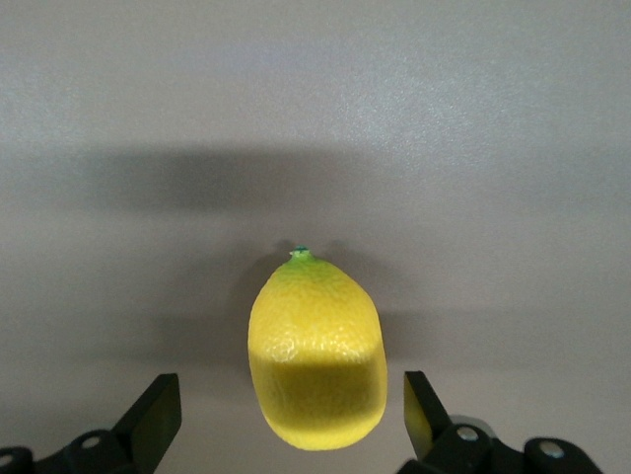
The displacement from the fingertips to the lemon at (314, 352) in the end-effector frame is 1 cm right, 2 cm up and 2 cm back.
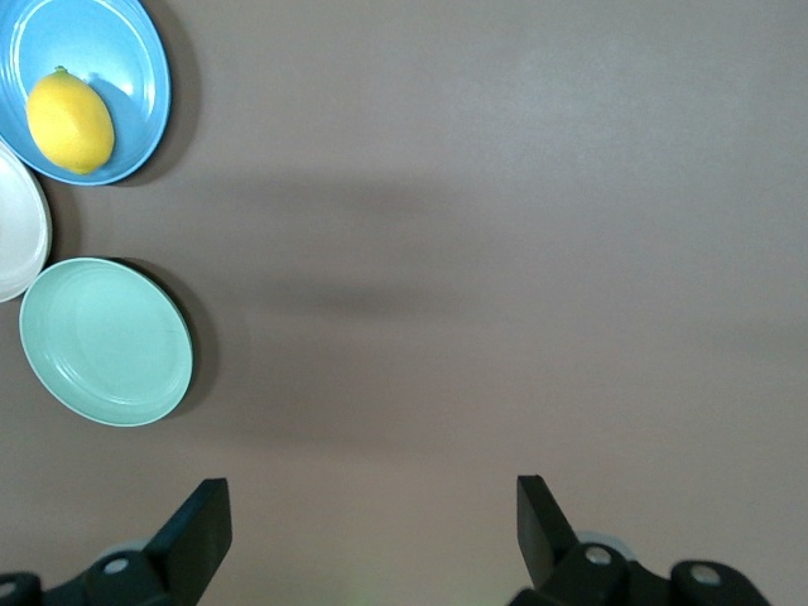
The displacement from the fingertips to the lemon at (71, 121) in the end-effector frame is 28 cm left, 19 cm up and 29 cm forward.
